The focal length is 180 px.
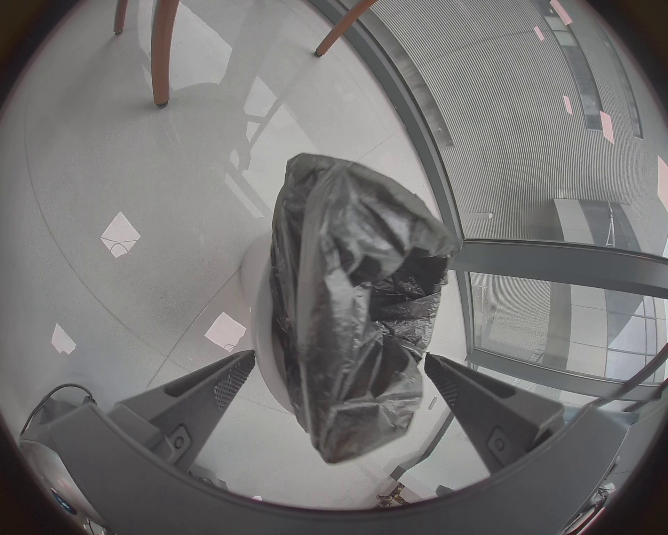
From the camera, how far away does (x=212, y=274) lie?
0.262m

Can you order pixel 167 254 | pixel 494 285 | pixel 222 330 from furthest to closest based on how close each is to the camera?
pixel 494 285
pixel 222 330
pixel 167 254

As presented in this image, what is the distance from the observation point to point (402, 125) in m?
0.530

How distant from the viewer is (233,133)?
9.78 inches

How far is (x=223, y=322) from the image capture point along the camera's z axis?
0.910 feet

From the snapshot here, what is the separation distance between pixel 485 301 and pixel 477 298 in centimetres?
6.0

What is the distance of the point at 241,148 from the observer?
0.858ft

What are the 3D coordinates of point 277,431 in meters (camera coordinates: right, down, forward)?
(-0.139, 0.413, 0.348)

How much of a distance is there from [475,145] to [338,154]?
21.91 inches

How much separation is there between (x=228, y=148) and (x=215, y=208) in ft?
0.361

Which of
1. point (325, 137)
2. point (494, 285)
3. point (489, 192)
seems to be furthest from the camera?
point (494, 285)

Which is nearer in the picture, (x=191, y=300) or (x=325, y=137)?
(x=191, y=300)

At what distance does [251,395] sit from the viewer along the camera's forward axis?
31.1 cm

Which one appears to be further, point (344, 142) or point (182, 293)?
point (344, 142)

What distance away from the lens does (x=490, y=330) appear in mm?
1184

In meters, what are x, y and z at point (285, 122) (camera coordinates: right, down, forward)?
(-0.096, -0.295, 0.299)

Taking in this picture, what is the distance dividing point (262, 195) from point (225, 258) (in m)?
0.126

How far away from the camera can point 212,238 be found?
25.7cm

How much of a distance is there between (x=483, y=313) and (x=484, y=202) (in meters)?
0.935

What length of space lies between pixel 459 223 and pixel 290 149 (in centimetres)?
82.9

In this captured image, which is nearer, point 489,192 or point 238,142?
point 238,142

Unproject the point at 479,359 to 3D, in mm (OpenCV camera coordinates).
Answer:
(1556, 971, 1454)

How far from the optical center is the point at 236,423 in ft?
0.942
